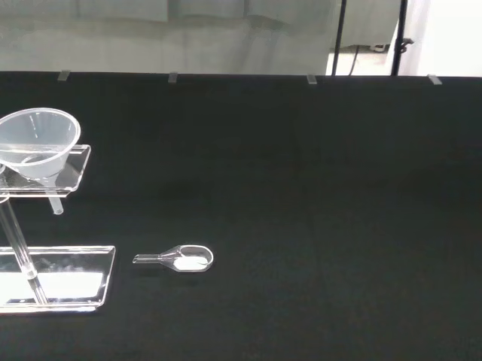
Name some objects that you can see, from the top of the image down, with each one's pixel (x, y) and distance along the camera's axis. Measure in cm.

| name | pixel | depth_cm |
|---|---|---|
| translucent plastic funnel | [37, 144] | 50.8 |
| clear acrylic funnel stand | [41, 157] | 49.7 |
| clear plastic scoop | [181, 258] | 62.3 |

